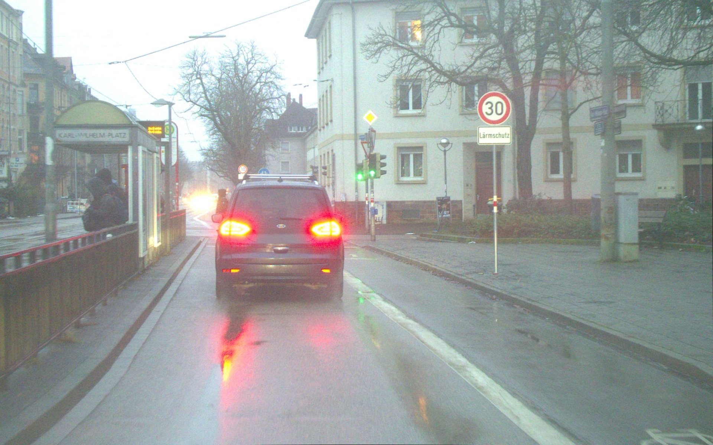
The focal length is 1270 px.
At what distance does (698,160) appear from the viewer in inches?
2015

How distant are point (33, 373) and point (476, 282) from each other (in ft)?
43.8

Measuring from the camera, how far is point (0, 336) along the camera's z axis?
8.68 m

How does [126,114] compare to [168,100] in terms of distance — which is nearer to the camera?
[126,114]

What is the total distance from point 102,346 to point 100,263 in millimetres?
2770

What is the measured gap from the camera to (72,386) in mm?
9351

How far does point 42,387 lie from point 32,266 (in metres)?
1.23

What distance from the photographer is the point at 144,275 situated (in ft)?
67.3

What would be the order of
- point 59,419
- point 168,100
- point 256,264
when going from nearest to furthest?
point 59,419 → point 256,264 → point 168,100

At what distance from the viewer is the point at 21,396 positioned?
8.74 m

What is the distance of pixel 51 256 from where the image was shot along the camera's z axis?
11019 millimetres

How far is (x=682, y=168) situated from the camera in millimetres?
51658

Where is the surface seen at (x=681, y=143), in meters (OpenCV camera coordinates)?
(13.25, -3.00, 51.56)

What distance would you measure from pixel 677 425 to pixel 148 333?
6.54 metres

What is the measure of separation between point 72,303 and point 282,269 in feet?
17.6

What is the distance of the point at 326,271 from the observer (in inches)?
683

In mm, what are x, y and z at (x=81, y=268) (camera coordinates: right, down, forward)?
(-2747, 507, 12835)

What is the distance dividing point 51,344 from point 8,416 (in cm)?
268

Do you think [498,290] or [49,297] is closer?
[49,297]

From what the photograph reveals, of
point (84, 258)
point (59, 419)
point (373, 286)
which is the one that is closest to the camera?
point (59, 419)

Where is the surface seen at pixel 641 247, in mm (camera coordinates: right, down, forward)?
(5440, 560, 24106)

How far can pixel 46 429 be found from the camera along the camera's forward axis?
317 inches

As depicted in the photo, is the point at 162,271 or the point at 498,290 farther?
the point at 162,271
